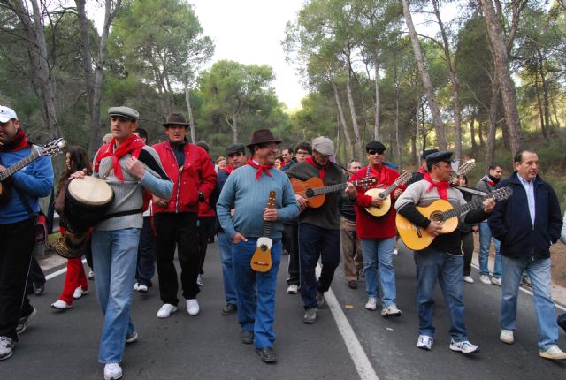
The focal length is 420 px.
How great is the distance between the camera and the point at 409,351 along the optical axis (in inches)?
159

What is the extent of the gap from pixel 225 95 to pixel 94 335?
130ft

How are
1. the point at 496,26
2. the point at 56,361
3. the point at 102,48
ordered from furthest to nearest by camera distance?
the point at 102,48, the point at 496,26, the point at 56,361

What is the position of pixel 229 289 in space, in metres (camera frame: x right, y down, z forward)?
(-0.66, 1.23, 5.14)

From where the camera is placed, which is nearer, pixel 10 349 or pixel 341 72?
pixel 10 349

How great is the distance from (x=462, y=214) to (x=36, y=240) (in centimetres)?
421

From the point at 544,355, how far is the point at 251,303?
9.30ft

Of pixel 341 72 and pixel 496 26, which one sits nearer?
pixel 496 26

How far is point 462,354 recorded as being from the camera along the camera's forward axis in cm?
400

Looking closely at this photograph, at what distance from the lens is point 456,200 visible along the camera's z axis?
432 cm

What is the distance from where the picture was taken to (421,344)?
4094 mm

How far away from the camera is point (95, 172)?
3740mm

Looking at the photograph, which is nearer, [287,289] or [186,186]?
[186,186]

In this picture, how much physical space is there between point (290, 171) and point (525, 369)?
10.4ft

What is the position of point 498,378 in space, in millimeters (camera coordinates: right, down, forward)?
(1817, 1593, 3521)

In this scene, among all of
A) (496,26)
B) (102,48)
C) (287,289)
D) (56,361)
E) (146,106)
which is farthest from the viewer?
(146,106)

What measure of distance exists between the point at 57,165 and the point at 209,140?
2883 centimetres

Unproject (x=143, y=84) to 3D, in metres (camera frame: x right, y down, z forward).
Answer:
(-9.56, -7.26, 28.66)

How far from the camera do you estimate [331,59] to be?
103ft

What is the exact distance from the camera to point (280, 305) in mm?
5488

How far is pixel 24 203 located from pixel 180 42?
2778 cm

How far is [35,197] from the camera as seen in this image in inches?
155

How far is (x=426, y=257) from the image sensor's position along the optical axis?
4.27 metres
